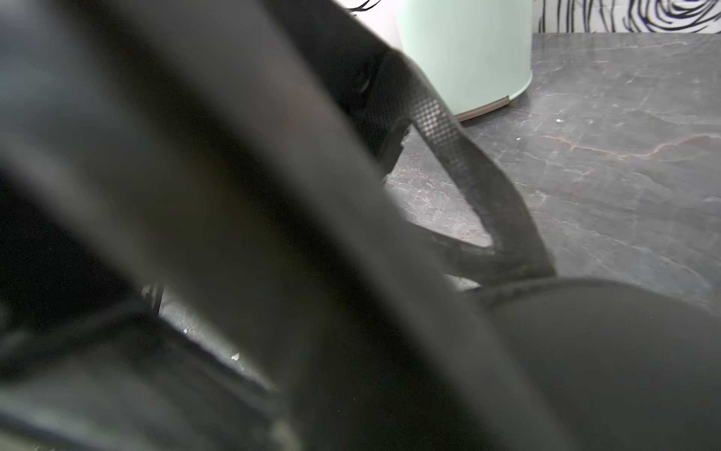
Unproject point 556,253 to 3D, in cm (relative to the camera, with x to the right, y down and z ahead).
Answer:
(17.1, 2.1, 21.5)

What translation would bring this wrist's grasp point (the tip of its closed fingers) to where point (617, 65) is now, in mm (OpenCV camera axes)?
(334, -244, 228)

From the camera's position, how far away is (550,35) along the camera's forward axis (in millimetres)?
484

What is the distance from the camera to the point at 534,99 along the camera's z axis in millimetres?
370

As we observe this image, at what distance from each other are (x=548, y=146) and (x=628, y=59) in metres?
0.16

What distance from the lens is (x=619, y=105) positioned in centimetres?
27.9

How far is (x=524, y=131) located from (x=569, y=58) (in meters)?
0.18

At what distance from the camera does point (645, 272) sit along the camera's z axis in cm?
17.3

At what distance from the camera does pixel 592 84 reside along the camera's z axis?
1.068 ft

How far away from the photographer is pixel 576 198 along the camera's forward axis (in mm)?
238

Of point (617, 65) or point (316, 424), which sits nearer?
point (316, 424)

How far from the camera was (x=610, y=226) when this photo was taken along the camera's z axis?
0.670 ft

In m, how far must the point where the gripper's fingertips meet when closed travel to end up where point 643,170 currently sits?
0.29

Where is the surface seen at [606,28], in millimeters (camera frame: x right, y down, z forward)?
(378, -280, 381)

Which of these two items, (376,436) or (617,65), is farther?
(617,65)

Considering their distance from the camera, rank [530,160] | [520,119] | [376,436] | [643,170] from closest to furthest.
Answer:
[376,436] → [643,170] → [530,160] → [520,119]

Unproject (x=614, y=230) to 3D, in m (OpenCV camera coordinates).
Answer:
(0.206, 0.003, 0.201)

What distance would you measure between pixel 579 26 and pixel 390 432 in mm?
603

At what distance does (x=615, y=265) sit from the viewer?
186 mm

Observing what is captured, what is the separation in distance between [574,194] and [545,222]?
0.04m

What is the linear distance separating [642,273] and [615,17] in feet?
1.34

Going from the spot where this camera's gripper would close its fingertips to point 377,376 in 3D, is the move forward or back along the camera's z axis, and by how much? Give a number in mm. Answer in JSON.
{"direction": "back", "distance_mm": 23}

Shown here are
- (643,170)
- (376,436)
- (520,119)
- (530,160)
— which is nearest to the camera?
(376,436)

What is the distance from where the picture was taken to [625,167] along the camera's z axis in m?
0.23

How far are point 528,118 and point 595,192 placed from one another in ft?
0.53

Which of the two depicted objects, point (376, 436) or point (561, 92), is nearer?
point (376, 436)
